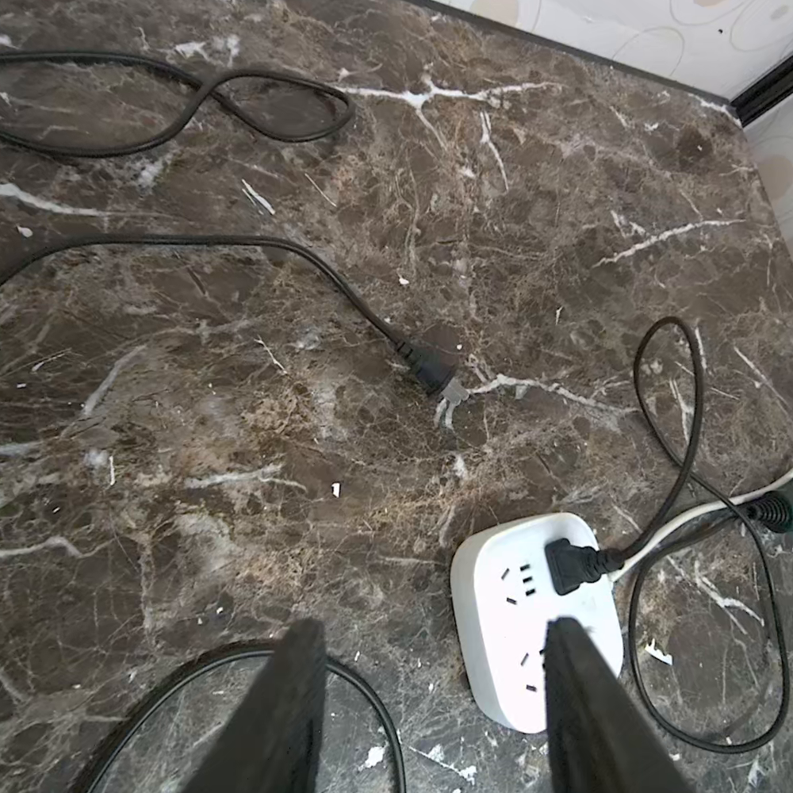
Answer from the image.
[request] Would a rule saying the gripper must be to the left of the black plug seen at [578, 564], in the camera's view, be satisfied?
1) yes
2) no
[reply] 1) yes
[request] If the picture stays fixed, which way must the frame move to put the black plug in the centre, left or right?
1) right
2) left
[reply] 1) right
[request] From the camera's perspective, if the gripper moves sideways to knock the square white power strip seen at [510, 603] aside, is the gripper side farthest from the square white power strip its left or right?
1) right
2) left
[reply] 2) left
